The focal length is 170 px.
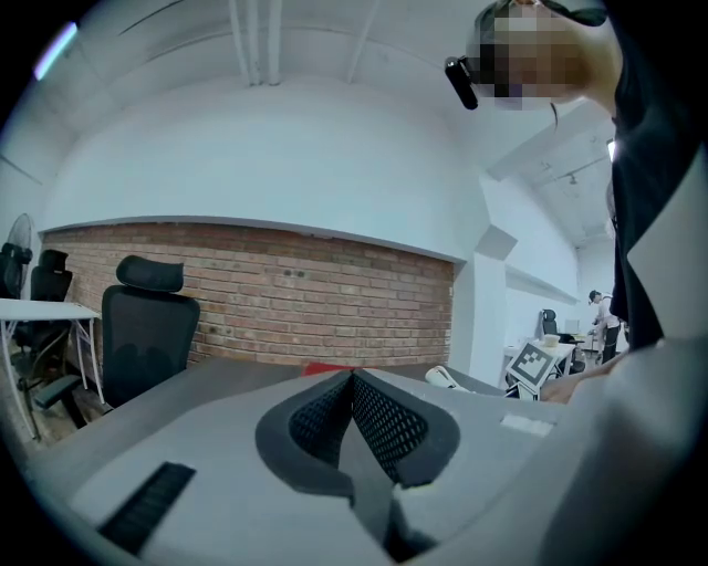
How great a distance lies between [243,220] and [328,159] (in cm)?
61.6

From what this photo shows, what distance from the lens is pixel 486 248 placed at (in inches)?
40.50

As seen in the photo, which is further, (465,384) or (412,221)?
(412,221)

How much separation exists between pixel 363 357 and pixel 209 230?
1.215 metres

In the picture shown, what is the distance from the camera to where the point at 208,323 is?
2.473 ft

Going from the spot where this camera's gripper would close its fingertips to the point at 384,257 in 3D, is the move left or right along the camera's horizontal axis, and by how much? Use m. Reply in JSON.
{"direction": "right", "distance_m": 0.187}

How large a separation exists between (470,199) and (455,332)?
3.304 feet

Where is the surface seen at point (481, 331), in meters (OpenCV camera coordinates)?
(0.884, 0.337, 0.971)

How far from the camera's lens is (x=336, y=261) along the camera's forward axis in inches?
38.60

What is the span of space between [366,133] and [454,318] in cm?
154.3

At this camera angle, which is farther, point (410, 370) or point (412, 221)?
point (412, 221)

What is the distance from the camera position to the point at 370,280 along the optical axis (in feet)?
3.343

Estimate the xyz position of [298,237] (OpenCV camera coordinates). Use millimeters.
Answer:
(-329, -268, 937)

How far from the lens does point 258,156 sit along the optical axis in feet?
2.578

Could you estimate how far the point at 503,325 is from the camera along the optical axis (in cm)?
104.3

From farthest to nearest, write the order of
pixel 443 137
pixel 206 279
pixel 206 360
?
pixel 443 137 → pixel 206 279 → pixel 206 360

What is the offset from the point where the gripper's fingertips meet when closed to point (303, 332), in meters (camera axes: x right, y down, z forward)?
(-0.288, 0.223, 0.777)

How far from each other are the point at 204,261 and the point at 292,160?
792 mm

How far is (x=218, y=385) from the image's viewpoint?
41.8 centimetres

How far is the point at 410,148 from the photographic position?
107.2 centimetres

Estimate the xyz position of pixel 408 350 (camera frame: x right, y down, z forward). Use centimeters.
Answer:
(36.1, 45.5, 103.3)

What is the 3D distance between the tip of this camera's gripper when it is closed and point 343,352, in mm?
894

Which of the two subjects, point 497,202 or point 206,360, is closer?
point 206,360

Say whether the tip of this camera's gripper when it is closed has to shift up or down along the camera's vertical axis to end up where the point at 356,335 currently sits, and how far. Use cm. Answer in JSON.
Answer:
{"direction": "down", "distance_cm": 26.0}

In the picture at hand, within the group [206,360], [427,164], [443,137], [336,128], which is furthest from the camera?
[443,137]

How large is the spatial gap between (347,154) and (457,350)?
1.554 meters

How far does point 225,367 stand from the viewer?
21.70 inches
